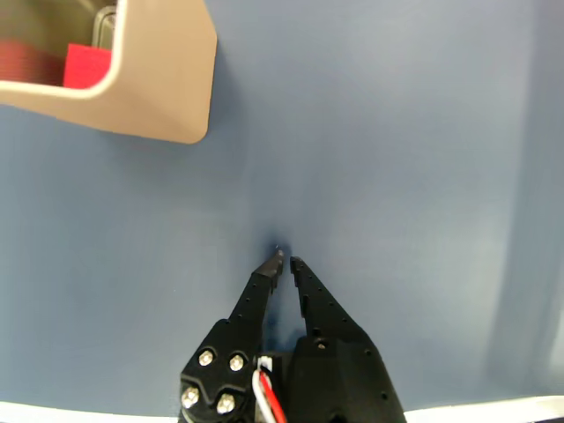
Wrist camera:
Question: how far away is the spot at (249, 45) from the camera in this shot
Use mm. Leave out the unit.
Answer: 154

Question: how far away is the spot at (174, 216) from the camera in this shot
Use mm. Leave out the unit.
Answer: 159

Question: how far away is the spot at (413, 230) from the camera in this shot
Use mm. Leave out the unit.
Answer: 162

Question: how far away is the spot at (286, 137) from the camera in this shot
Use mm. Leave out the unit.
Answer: 157

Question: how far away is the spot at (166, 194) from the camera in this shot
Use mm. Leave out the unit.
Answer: 158

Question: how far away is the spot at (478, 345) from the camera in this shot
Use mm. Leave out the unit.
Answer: 167

